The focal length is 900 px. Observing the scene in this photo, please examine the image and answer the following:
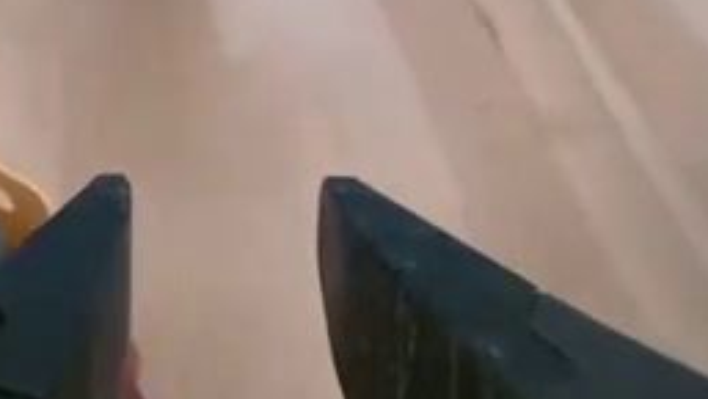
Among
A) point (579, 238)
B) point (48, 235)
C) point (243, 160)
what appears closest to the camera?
point (48, 235)

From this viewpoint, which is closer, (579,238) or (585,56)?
(579,238)

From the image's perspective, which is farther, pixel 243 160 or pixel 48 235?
pixel 243 160

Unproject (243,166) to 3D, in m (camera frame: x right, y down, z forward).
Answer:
(-0.056, -0.016, 0.450)

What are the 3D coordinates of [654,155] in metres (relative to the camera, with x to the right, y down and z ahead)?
(0.130, -0.022, 0.440)

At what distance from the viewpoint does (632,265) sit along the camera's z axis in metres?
0.405

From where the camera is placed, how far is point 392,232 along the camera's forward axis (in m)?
0.095

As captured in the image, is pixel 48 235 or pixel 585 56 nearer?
pixel 48 235

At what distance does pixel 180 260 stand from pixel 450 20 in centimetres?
20.5

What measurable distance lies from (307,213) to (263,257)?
0.032m

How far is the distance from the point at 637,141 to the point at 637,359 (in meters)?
0.391

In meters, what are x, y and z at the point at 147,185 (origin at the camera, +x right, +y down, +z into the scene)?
(-0.104, -0.006, 0.445)

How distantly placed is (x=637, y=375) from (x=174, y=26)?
0.482 m

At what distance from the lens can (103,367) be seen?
0.082m

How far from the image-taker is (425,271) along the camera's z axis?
8.6 cm

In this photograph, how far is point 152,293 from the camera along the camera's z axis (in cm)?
40.5

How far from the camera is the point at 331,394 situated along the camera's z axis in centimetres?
37.4

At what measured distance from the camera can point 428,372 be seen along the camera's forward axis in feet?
0.279

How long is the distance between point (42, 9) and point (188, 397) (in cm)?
28.9

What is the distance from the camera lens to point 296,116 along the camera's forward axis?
0.469 meters

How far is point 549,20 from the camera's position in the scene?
0.502 meters

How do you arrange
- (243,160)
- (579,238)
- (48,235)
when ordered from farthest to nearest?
1. (243,160)
2. (579,238)
3. (48,235)

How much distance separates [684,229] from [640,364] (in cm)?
36.4
